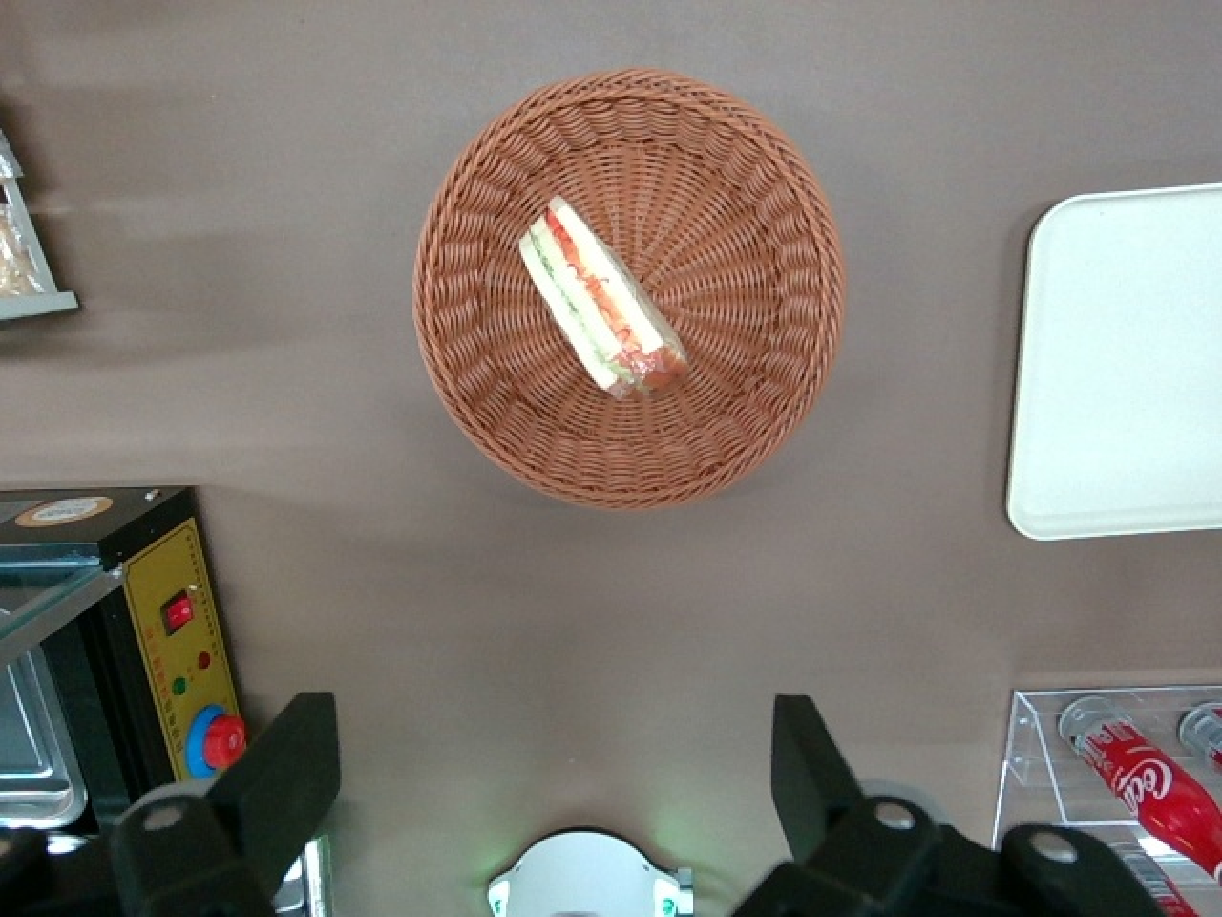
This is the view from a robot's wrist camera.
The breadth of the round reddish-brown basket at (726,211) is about 291 mm.
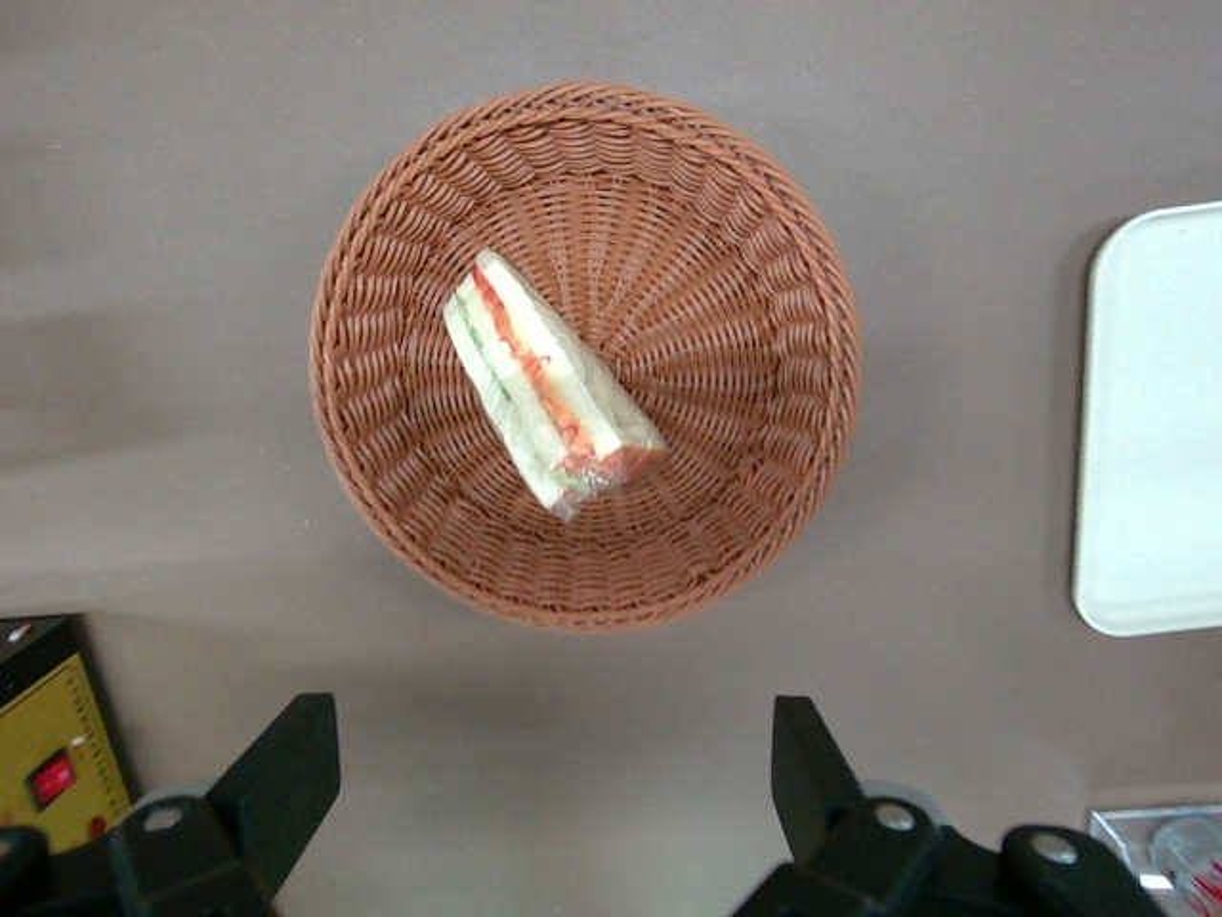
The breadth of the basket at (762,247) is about 289 mm.
